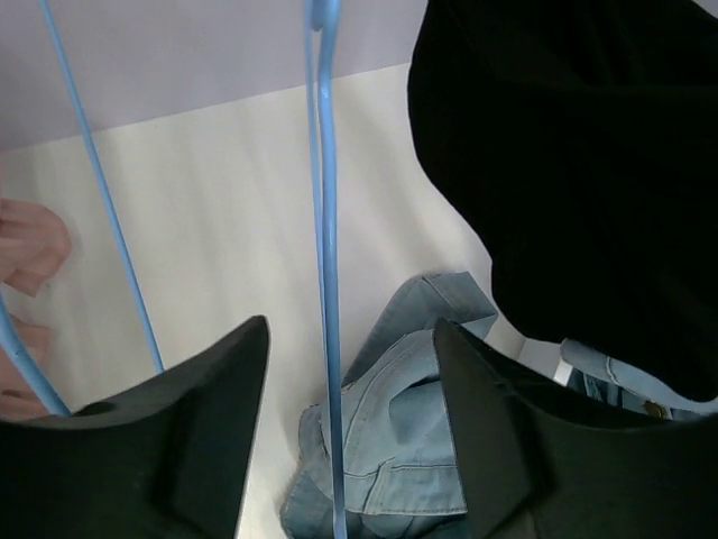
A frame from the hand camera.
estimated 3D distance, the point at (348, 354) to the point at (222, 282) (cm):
17.0
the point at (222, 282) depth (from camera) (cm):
51.5
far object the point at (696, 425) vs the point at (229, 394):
point at (229, 394)
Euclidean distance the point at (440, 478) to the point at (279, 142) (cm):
44.5
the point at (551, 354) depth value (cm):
41.1
